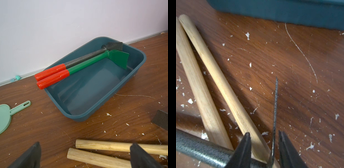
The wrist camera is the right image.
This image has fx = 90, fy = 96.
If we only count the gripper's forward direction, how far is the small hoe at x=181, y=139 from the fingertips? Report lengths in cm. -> Approx. 1.8 cm.
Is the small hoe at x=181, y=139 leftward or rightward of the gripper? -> Left, as far as I can tell.
